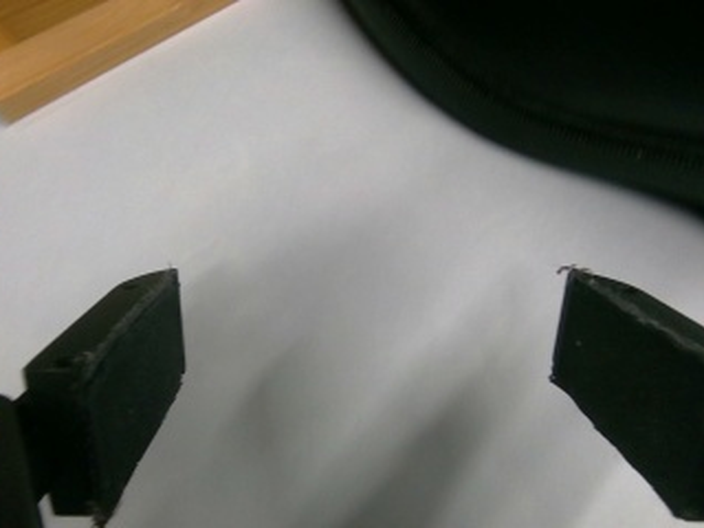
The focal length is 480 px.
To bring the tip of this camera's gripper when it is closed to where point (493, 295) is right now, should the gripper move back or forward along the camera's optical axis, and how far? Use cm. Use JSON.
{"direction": "forward", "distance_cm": 3.2}

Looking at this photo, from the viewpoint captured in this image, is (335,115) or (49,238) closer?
(49,238)

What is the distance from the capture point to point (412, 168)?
16.3cm

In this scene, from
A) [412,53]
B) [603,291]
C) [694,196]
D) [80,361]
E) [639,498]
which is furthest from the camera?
[412,53]

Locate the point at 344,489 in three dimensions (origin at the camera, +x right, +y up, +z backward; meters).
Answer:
(-0.002, -0.057, -0.120)

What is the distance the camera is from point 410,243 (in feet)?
0.495

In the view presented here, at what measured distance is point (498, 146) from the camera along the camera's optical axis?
169 millimetres

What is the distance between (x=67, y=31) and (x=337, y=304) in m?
0.139

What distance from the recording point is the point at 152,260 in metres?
0.142

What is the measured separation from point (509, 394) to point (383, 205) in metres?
0.068

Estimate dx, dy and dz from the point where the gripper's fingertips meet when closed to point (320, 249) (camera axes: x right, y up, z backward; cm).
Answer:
(-1.4, 1.2, -3.4)

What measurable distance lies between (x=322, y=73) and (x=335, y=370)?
0.365 ft

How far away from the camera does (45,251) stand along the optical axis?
0.140m

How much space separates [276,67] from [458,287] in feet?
0.349

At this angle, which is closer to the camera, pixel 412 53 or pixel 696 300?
pixel 696 300

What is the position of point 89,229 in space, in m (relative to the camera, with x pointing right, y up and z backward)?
(-0.082, 0.011, -0.144)

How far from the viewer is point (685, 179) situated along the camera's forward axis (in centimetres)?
14.4

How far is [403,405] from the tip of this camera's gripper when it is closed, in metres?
0.036

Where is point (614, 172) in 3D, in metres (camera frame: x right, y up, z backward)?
(0.083, 0.029, -0.155)

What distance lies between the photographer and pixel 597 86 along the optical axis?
0.144 meters

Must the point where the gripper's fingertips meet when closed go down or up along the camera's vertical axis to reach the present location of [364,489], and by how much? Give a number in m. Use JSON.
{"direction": "down", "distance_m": 0.049}

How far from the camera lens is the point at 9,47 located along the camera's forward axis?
6.30 inches

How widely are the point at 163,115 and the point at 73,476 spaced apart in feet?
0.439

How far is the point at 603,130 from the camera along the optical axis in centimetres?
14.8

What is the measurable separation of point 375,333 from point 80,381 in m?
0.089

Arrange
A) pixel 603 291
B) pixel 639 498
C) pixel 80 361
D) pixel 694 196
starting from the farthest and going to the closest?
pixel 694 196 > pixel 639 498 > pixel 603 291 > pixel 80 361
